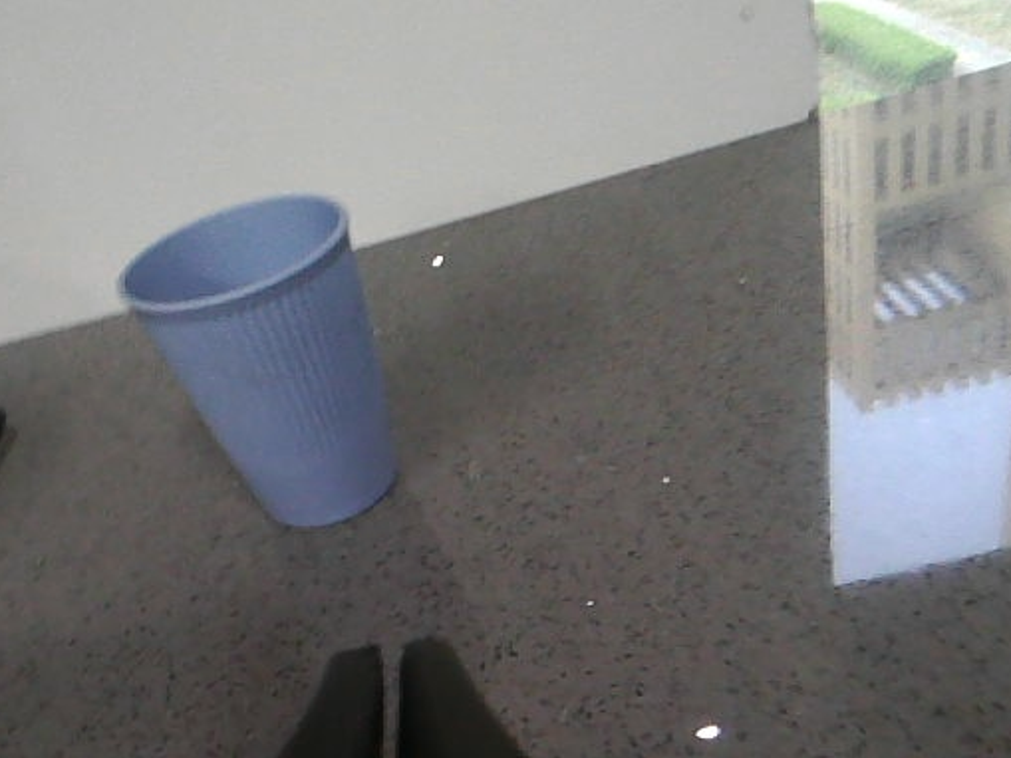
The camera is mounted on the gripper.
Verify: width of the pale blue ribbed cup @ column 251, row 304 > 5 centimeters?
Yes.
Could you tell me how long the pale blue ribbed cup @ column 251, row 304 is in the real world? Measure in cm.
12.0 centimeters.
